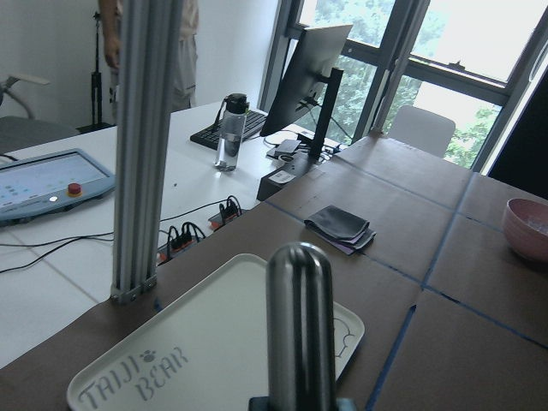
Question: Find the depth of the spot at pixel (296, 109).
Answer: 1330mm

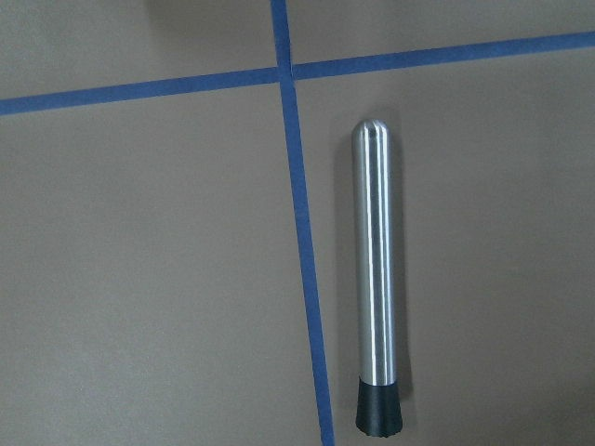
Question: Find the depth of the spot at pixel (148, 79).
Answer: 281mm

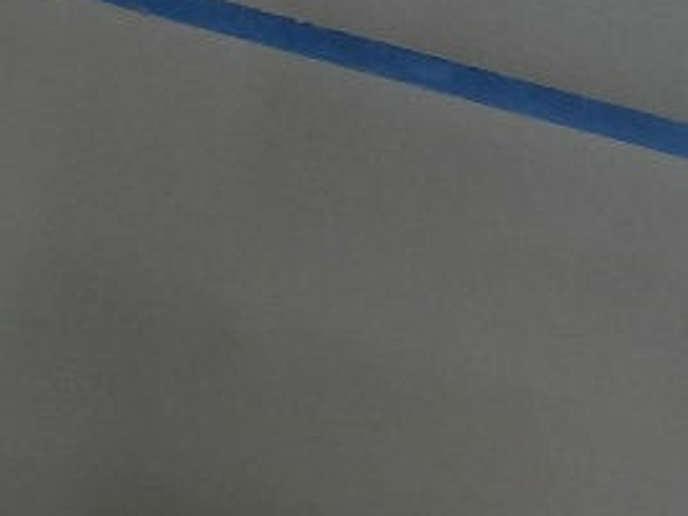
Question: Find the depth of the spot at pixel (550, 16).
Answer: 343mm

